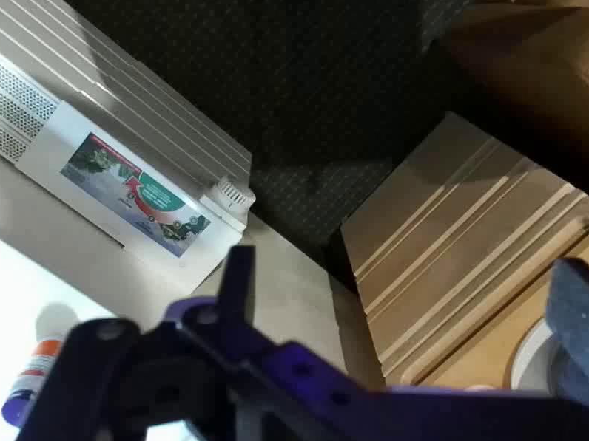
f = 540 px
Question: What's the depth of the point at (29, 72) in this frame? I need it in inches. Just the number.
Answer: 27.8

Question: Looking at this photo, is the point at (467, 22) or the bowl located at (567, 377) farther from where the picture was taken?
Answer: point at (467, 22)

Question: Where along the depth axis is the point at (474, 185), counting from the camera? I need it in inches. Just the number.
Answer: 38.2

